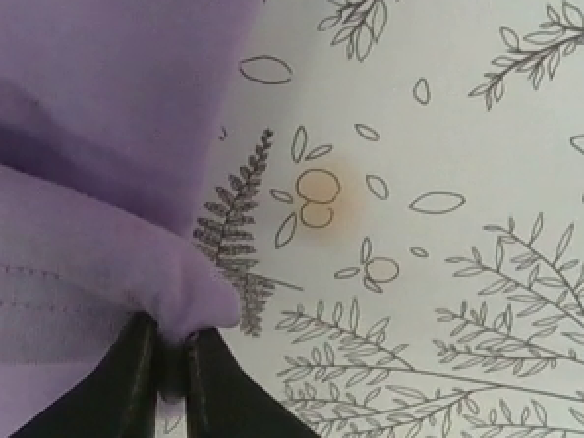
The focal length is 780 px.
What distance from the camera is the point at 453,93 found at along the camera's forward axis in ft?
0.507

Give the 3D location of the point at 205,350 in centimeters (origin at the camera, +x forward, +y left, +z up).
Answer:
(11.7, 1.3, -2.0)

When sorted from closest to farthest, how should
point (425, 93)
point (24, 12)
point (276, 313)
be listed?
point (24, 12)
point (425, 93)
point (276, 313)

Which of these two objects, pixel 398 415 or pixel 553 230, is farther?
pixel 398 415

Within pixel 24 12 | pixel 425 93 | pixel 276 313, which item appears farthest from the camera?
pixel 276 313

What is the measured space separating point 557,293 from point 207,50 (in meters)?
0.093

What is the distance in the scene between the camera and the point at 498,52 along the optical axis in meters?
0.151

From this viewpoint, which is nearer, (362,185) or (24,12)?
(24,12)

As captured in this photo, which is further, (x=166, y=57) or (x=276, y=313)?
(x=276, y=313)

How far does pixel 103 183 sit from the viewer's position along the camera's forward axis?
0.143m

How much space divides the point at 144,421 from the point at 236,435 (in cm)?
1.1

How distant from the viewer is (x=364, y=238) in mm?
168

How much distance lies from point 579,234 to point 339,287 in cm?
5.0

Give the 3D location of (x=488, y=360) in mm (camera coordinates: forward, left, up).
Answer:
(183, -44, -32)

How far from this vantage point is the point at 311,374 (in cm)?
18.3

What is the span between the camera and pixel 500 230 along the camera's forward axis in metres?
0.168

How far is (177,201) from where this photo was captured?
14.8 cm

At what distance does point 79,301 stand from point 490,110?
0.087m

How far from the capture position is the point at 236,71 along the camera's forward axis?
0.494ft

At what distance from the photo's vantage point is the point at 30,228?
13.0cm

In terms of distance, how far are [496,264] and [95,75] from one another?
0.305ft

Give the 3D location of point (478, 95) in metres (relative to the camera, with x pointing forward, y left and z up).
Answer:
(0.155, -0.035, 0.024)
